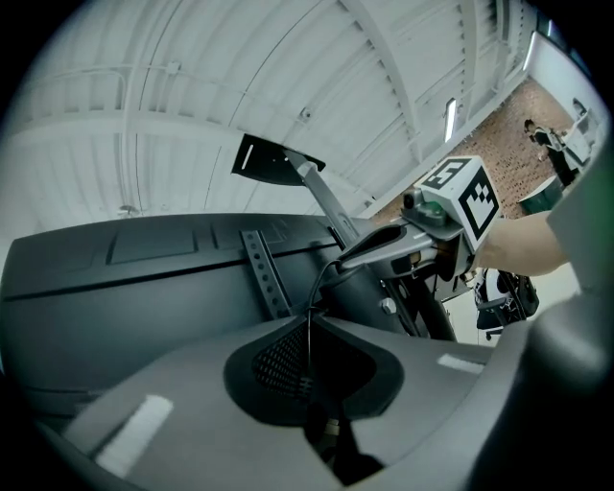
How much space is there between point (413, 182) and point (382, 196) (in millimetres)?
894

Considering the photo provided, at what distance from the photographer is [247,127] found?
1002mm

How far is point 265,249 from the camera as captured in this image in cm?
19.8

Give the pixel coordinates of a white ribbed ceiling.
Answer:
[287, 77]

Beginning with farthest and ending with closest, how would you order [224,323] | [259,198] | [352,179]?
[352,179] → [259,198] → [224,323]

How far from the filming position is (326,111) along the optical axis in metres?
1.16

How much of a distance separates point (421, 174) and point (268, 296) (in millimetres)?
4116

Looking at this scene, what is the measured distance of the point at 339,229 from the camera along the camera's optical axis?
0.738 feet

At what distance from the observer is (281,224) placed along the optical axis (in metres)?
0.32

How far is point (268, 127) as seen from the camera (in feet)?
3.57

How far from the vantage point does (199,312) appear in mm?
132

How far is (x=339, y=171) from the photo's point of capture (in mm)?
2132

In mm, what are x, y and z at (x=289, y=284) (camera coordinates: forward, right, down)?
(222, -28, 60)

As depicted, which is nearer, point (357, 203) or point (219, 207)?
point (219, 207)

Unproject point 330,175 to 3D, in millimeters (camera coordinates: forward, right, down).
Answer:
(1992, 345, -1052)

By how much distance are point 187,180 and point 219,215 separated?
1458 mm

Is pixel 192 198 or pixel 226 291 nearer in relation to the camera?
pixel 226 291

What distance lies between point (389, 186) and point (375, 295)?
4.24 meters

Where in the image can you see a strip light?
(449, 119)
